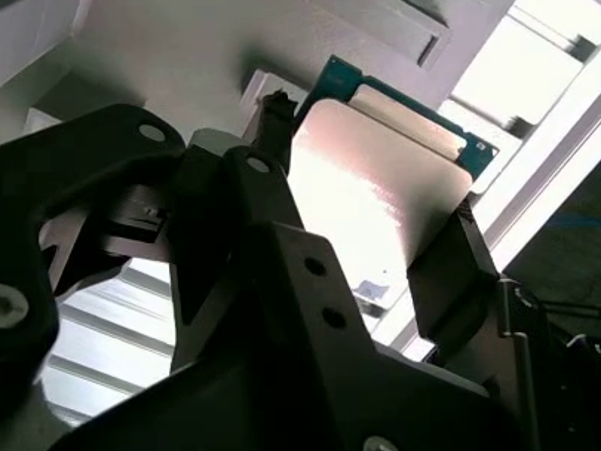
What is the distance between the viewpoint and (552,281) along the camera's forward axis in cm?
132.0

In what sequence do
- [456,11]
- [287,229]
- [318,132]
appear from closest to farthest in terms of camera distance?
[287,229]
[318,132]
[456,11]

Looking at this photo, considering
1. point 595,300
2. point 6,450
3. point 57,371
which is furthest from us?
point 595,300

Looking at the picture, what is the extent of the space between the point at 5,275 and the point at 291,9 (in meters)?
0.176

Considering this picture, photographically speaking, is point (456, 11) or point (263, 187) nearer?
point (263, 187)

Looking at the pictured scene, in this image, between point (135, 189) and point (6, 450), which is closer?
point (6, 450)

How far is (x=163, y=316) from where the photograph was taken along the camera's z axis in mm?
308

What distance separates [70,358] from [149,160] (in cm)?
26.4

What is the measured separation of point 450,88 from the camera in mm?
235

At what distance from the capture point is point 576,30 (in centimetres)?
22.9

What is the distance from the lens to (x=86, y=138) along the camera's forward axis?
10.2cm

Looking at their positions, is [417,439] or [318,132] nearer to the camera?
[417,439]

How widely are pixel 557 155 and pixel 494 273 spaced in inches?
5.90

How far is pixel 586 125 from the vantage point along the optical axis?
0.249 m

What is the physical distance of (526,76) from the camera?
239 mm

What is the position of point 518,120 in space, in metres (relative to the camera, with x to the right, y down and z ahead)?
(0.094, -0.045, 0.251)

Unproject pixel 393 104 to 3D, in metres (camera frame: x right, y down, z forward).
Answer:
(0.024, -0.031, 0.149)

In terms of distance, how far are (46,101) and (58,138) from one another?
130 millimetres

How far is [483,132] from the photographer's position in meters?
0.254

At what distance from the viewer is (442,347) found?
0.129 m

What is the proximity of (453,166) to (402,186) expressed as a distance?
1.4cm

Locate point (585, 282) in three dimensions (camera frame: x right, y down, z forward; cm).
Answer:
(64.6, 12.9, 131.9)

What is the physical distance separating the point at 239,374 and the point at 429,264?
0.276 ft
